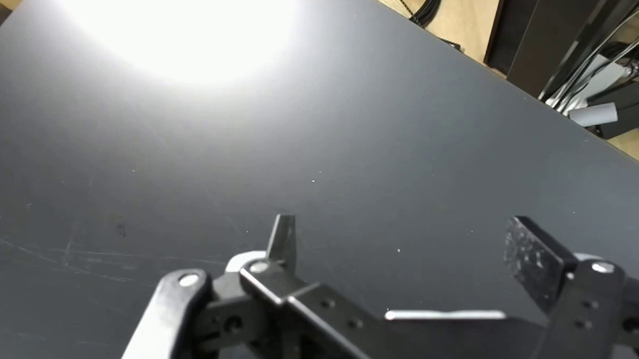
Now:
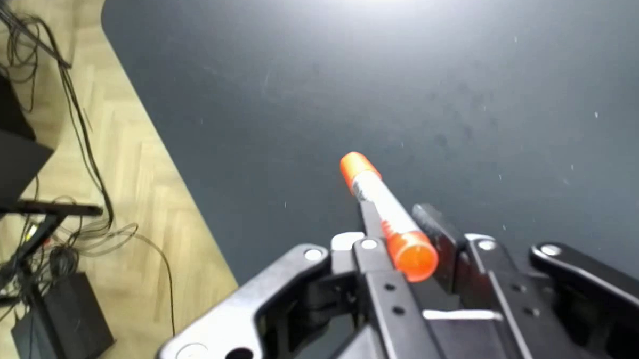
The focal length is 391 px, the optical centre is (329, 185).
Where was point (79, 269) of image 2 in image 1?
out of view
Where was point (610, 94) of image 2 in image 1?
[406, 228]
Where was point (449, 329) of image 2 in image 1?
on the gripper
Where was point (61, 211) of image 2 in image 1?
out of view
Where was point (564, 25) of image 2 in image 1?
[353, 163]
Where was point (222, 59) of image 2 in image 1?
[17, 229]
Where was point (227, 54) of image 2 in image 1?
[22, 222]
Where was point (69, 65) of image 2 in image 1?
out of view
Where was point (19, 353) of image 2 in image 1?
out of view
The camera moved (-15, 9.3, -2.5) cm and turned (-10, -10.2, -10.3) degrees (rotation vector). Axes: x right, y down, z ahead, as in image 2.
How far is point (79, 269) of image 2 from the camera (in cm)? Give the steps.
In image 1: out of view, so can't triangulate
Depth by eye ≈ 181.9 cm
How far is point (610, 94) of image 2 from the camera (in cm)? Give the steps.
In image 1: (406, 228)
Lens distortion: small
With the camera's turn undone = (406, 228) rotated by (10, 10.2, 10.3) degrees = (477, 180)
Parallax in x = 477 − 610 = -133 px
Pixels from centre = 477 − 329 = 148 px
Depth = (focal length × move right − pixels from centre × move ahead) ÷ parallax = (391 × (-15) − 148 × (-2.5)) ÷ (-133) = (-5865 − (-370)) ÷ (-133) = -5495 ÷ (-133) = 41.3 cm
